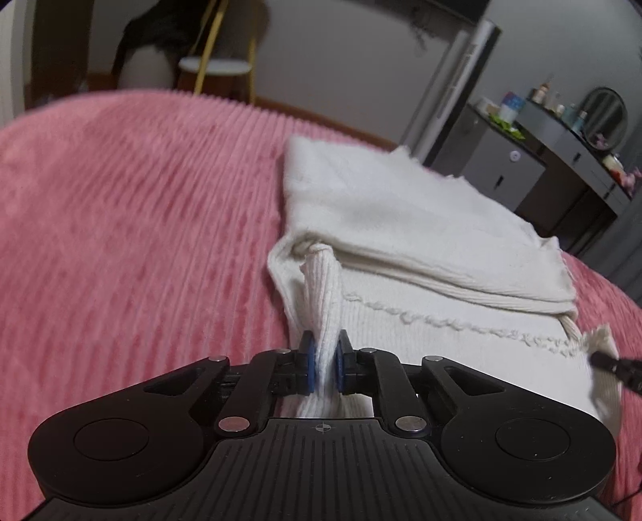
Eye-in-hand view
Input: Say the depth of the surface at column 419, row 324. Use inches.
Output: Approximately 8.6 in.
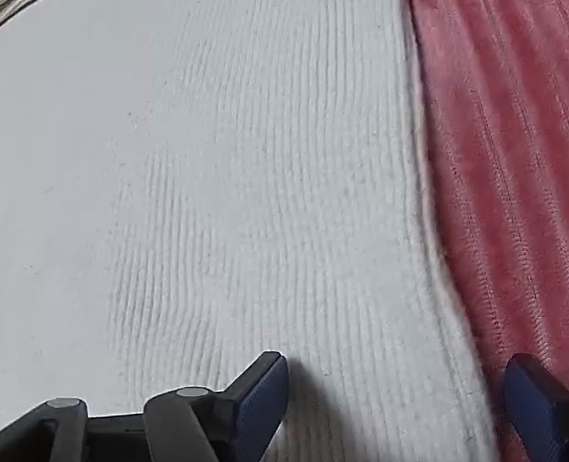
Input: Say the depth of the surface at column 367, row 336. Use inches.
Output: Approximately 6.2 in.
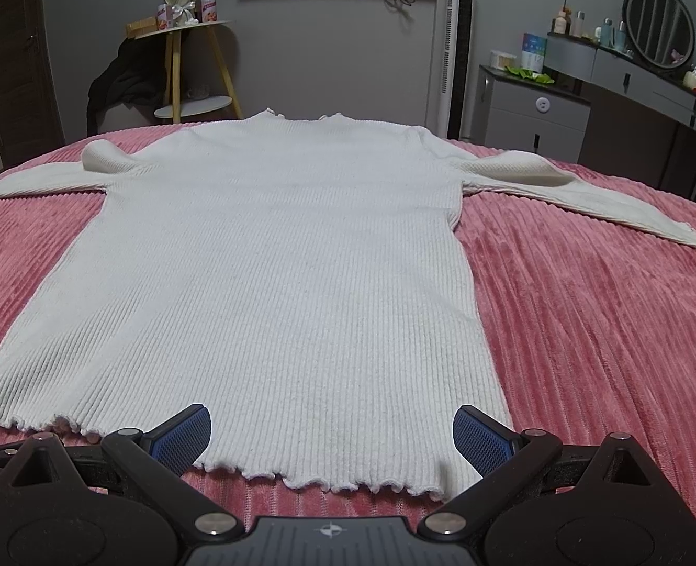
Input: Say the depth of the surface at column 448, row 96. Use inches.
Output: Approximately 55.9 in.
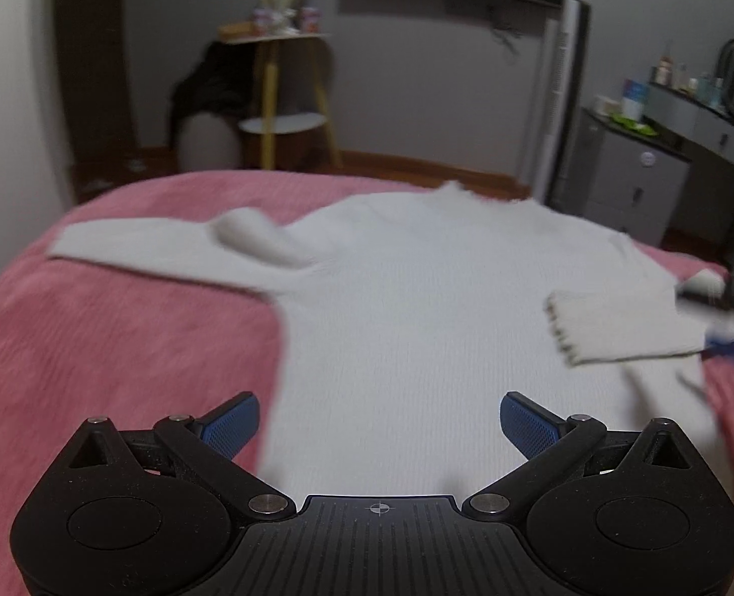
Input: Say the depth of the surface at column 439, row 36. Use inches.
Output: Approximately 53.5 in.
